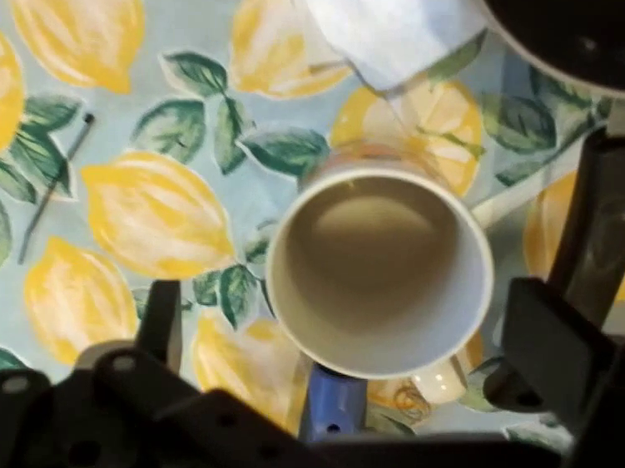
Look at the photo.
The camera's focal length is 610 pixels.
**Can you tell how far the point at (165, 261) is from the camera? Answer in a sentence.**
The camera's distance to the point at (165, 261) comes out to 13.5 inches.

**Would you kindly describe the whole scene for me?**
A light-coloured mug is seen from above on a tablecloth printed with yellow fruit and green leaves. Around it are a blue object, a thin dark stick-like item, something white and part of a dark round item. Black gripper parts show along the lower edge of the view.

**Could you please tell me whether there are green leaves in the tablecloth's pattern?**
Yes, there are.

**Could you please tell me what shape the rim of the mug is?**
The rim of the mug is round.

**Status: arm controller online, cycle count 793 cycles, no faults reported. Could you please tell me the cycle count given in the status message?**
The cycle count is 793 cycles.

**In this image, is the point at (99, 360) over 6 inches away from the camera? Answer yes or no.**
No.

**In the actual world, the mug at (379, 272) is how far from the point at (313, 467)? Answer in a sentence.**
The Euclidean distance from the mug at (379, 272) to the point at (313, 467) measures 10.0 inches.

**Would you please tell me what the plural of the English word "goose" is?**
The plural of "goose" is "geese".

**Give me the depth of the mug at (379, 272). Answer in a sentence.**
Looking through the camera, the mug at (379, 272) is about 13.1 inches away.

